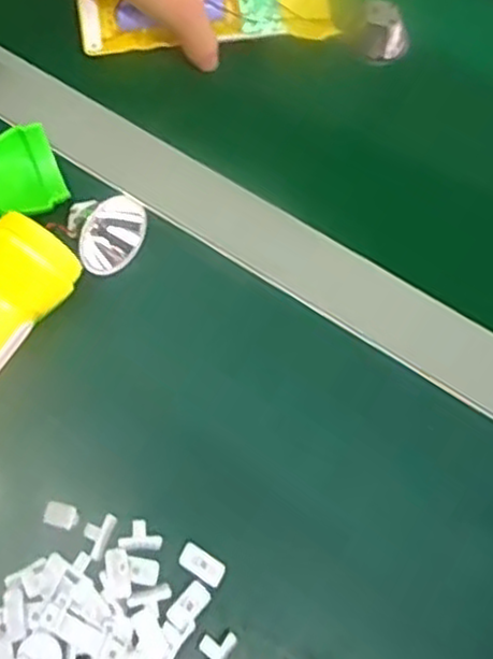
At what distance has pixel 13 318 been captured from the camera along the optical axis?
35.5cm

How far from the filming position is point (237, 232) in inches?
22.68

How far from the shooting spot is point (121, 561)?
0.364 m

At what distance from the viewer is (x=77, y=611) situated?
35.4cm

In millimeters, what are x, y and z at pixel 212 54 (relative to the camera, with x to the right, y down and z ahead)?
(-21, -170, 445)

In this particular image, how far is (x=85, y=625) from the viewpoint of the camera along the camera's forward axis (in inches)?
13.91

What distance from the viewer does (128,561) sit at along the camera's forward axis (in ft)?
1.198

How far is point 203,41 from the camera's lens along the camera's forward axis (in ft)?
1.405

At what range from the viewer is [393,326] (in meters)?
0.594

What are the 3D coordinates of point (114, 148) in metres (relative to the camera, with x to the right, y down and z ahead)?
(-0.093, -0.128, 0.514)

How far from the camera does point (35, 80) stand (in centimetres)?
45.8
